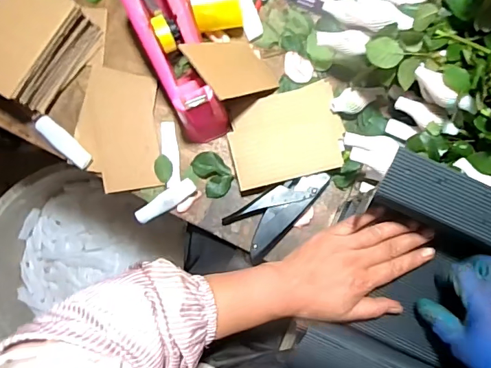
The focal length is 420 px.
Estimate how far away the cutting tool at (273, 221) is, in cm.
57.1
